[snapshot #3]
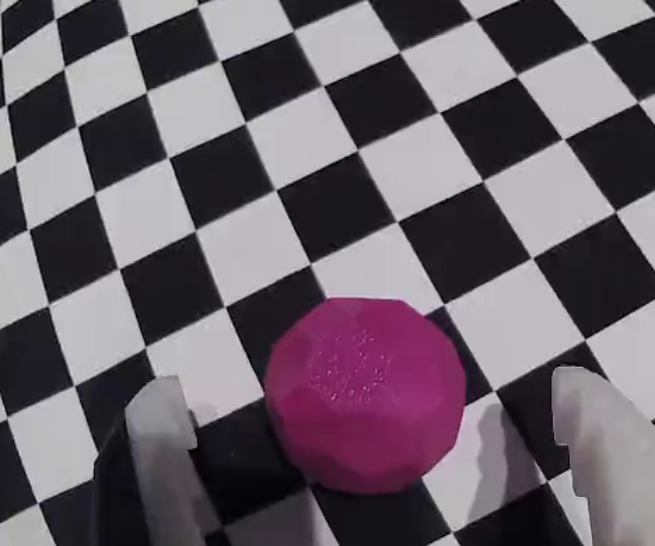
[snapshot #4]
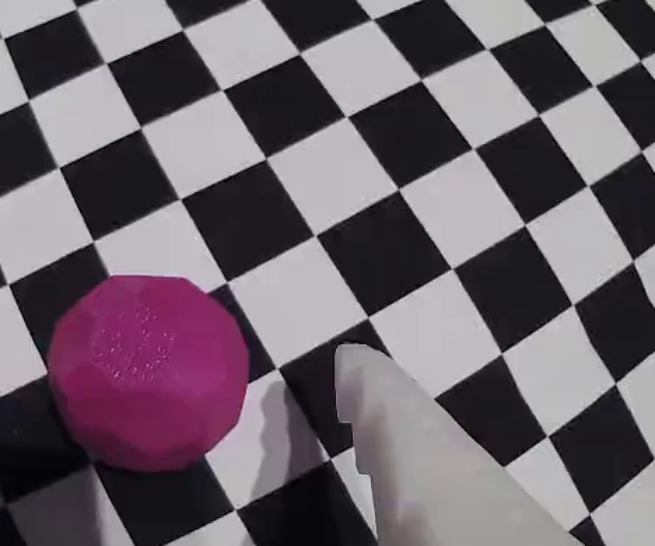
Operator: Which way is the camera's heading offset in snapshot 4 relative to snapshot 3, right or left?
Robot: right
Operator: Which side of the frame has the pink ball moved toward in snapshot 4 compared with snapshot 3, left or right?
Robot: left
